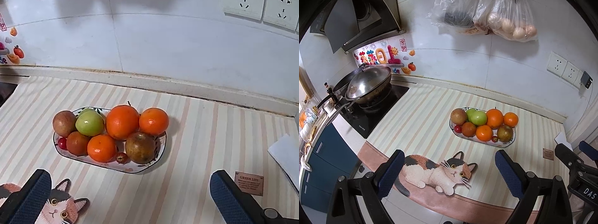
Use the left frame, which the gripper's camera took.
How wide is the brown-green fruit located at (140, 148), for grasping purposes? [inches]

2.4 in

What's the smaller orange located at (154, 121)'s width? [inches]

2.5 in

